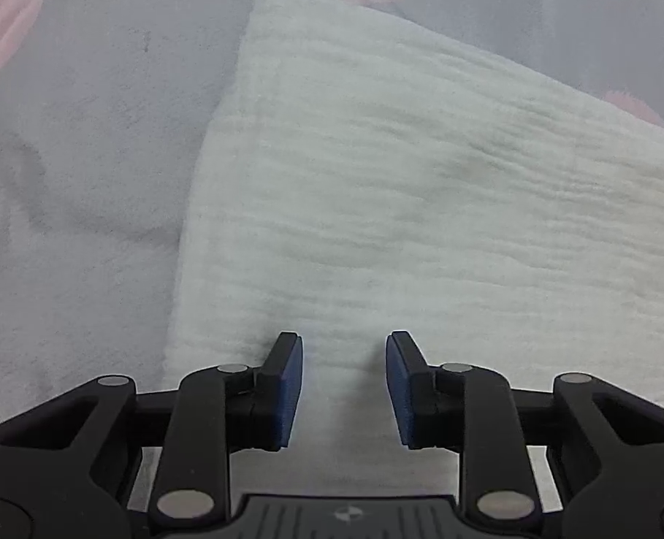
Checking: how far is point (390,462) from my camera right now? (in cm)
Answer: approx. 16.6 centimeters
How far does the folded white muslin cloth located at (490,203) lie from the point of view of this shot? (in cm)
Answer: approx. 18.4 centimeters
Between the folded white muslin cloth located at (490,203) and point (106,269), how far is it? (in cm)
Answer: approx. 13.5 centimeters
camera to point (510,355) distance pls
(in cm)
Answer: approx. 18.6 centimeters
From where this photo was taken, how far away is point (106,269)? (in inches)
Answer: approx. 6.9 inches
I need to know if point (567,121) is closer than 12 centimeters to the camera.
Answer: no
